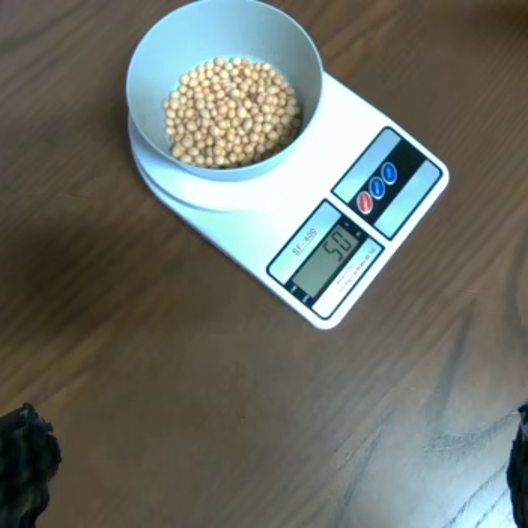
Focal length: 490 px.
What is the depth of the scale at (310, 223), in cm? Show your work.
Physical span ≈ 15.2 cm
Opposite edges: (216, 244), (343, 86)
Span in pixels = sqrt((343 - 216)^2 + (244 - 86)^2) = 203 px
Distance from the camera = focal length * physical span / span in pixels = 490 * 15.2 / 203 = 36.7 cm
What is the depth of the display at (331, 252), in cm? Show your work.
Physical span ≈ 5.2 cm
Opposite edges: (302, 288), (350, 231)
Span in pixels = sqrt((350 - 302)^2 + (288 - 231)^2) = 75 px
Distance from the camera = focal length * physical span / span in pixels = 490 * 5.2 / 75 = 34.0 cm
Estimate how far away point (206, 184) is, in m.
0.326
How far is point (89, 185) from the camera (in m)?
0.371
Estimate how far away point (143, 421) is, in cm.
33.3
